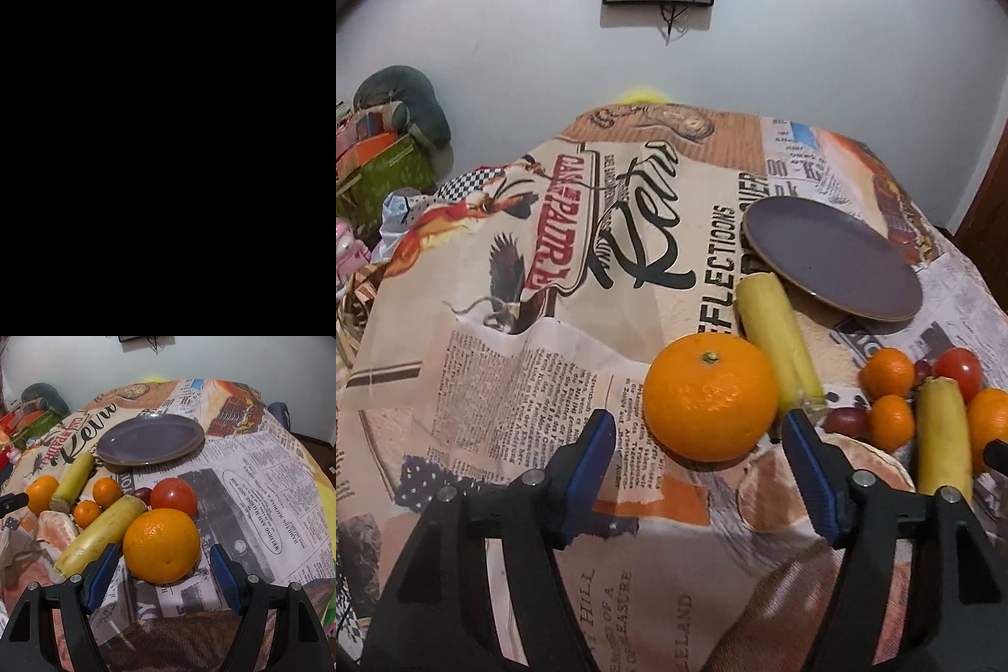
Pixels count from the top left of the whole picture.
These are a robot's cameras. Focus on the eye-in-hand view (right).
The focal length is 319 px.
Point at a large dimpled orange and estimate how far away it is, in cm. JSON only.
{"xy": [710, 396], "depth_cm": 13.4}
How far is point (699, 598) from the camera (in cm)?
9.8
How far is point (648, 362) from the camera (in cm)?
19.6
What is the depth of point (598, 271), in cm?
21.9
